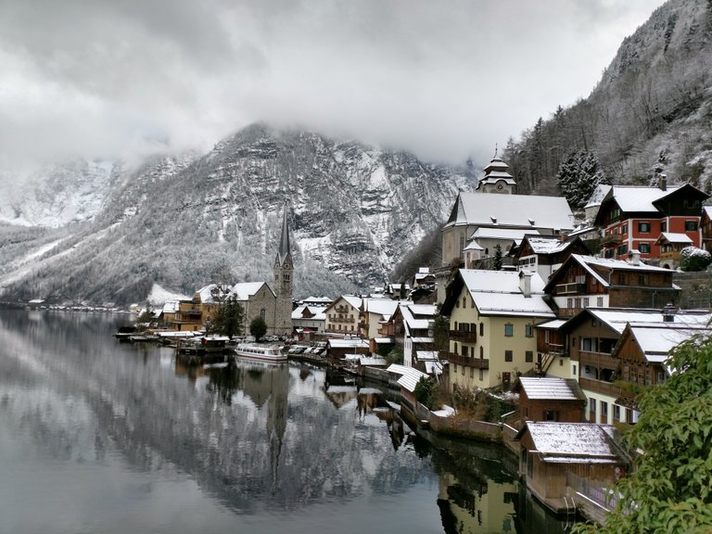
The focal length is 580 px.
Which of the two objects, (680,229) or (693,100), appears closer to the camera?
(680,229)

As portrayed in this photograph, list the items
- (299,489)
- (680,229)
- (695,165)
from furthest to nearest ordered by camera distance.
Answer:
(695,165) → (680,229) → (299,489)

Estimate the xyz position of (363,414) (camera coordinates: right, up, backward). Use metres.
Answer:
(0.61, -11.53, -45.53)

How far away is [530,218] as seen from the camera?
246 feet

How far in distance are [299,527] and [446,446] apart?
14059 mm

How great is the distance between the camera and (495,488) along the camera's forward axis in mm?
27250

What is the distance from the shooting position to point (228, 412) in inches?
1789

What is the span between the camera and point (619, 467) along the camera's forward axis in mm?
23156

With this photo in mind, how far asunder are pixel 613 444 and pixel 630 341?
490 centimetres

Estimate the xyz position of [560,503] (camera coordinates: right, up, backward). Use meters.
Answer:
(8.03, -9.30, -22.94)

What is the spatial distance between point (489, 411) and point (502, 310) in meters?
6.69

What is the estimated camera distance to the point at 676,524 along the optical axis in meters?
6.07

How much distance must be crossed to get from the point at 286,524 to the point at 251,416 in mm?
21634

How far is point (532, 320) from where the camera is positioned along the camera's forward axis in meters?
38.8

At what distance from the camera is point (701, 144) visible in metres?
66.6

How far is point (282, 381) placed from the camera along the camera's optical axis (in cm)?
6366

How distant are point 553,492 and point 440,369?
2713cm

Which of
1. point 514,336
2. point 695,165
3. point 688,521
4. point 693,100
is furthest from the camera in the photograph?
point 693,100

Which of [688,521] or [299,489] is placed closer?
[688,521]

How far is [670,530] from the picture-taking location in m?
5.98

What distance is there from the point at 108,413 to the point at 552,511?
3362 cm

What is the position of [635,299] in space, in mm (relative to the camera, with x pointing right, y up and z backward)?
(16674, -1963, -34844)

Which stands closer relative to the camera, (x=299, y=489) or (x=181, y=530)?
(x=181, y=530)
